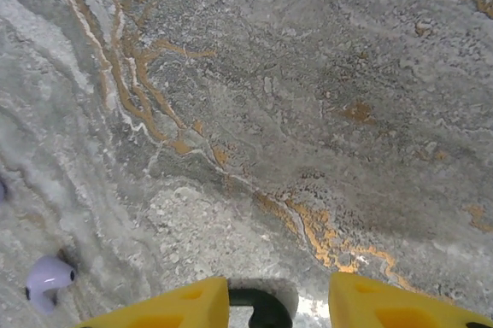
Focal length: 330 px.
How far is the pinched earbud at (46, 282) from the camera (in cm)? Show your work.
Actual size ≈ 2.2 cm
Edges: (32, 304), (61, 261)
Size in pixels = √((61 − 32)² + (304 − 261)²) = 52 px
Depth = focal length × actual size ÷ size in pixels = 330 × 2.2 ÷ 52 = 14.0 cm
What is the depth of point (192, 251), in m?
0.128
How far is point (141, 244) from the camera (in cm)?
13.3
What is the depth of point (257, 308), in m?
0.119
